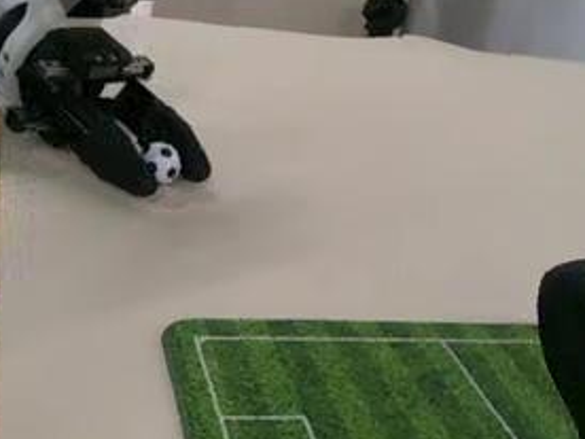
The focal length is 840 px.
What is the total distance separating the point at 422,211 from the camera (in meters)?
0.483

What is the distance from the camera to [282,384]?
0.988 feet

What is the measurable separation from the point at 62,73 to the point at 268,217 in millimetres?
132

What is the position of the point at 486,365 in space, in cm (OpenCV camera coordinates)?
(7.7, 5.8, 33.9)

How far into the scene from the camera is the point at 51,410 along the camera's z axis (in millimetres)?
266

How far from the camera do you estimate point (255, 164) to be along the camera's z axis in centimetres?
49.9

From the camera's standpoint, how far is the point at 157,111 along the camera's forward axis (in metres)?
0.460

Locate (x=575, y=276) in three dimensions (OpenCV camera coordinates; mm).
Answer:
(31, 6, 94)

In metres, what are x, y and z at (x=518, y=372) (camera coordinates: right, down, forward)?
(0.089, 0.061, 0.340)

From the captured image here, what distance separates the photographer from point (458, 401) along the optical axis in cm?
31.3

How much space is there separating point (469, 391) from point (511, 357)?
0.038 meters

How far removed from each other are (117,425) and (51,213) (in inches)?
6.16

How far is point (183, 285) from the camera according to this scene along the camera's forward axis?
1.169 feet

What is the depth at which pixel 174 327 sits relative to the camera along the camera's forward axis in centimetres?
32.2

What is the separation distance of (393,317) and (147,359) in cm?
11.4

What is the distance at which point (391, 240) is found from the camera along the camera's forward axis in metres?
0.438
